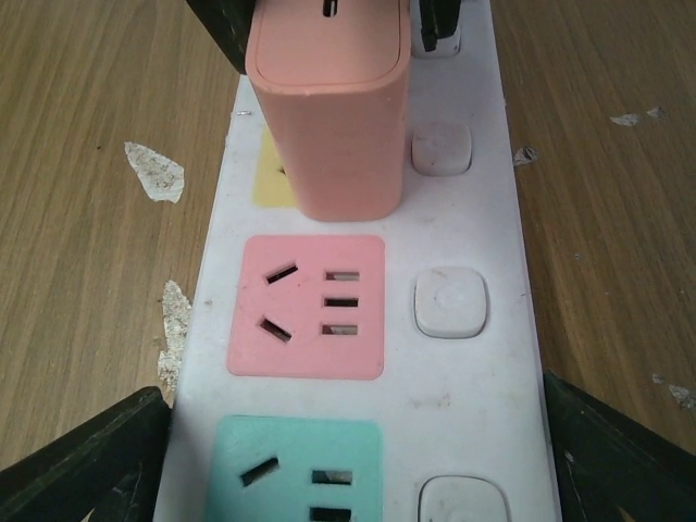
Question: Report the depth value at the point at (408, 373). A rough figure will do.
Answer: Approximately 0.09 m

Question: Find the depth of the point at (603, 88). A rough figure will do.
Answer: Approximately 0.15 m

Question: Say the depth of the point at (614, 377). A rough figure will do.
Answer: Approximately 0.11 m

